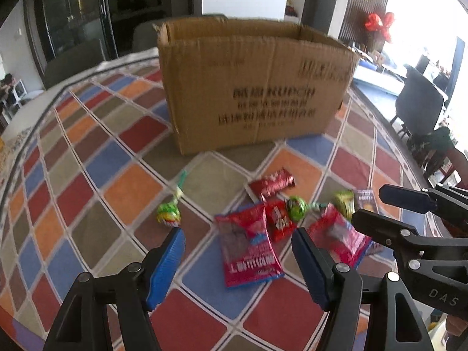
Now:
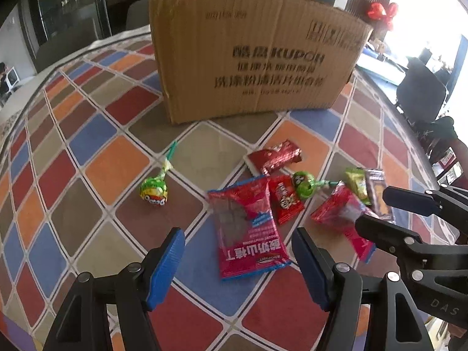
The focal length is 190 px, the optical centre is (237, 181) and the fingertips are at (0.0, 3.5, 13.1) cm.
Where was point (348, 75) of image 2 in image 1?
[339, 102]
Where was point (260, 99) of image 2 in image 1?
[259, 131]
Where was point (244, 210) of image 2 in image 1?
[245, 231]
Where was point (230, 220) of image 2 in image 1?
[233, 239]
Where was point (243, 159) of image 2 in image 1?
[244, 187]
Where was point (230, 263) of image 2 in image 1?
[233, 275]
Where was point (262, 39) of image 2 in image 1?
[258, 80]
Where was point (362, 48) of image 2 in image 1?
[351, 76]
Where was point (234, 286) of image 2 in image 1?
[237, 294]
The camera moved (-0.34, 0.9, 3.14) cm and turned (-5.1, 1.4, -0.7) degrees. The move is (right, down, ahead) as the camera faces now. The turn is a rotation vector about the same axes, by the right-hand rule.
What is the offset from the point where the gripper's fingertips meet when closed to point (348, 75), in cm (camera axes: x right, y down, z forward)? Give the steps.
In image 1: (339, 102)
Lens distortion: too large to triangulate
Estimated depth ≈ 18.5 cm
Right of the camera ≈ 14.3 cm
Down from the camera ≈ -13.7 cm
From the fingertips = (right, down, depth) - fingertips = (14.3, -13.7, 18.5) - (0.0, 3.5, 13.1) = (14.3, -17.2, 5.4) cm
Between the fingers? no
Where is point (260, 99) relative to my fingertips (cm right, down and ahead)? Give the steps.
In image 1: (259, 131)
Lens distortion: too large to triangulate
Estimated depth ≈ 20.2 cm
Right of the camera ≈ 2.6 cm
Down from the camera ≈ -9.4 cm
From the fingertips = (right, down, depth) - fingertips = (2.6, -9.4, 20.2) - (0.0, 3.5, 13.1) = (2.6, -12.9, 7.1) cm
Between the fingers? no
